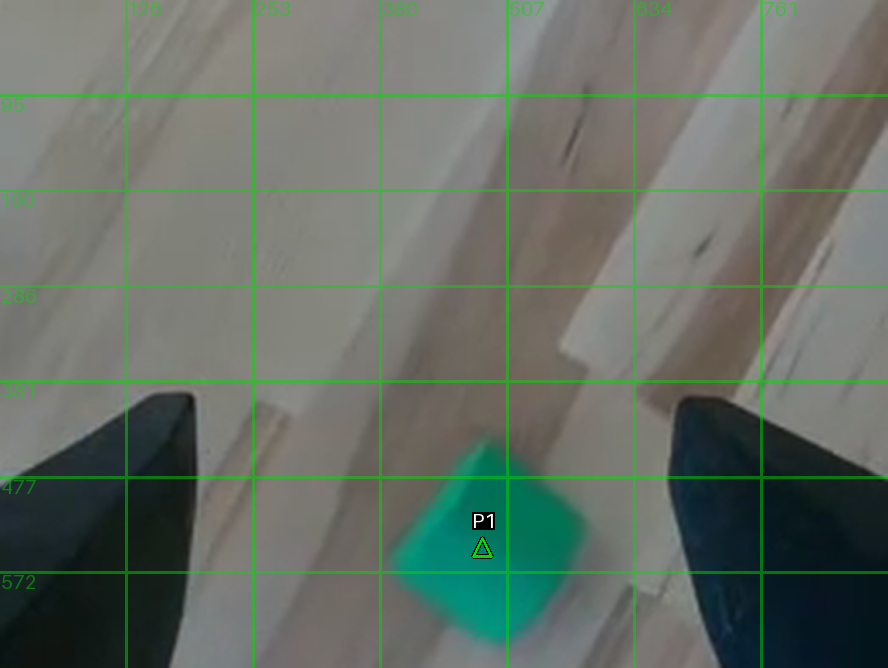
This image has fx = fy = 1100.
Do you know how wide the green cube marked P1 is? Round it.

0.04 m.

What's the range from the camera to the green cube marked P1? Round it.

0.25 m.

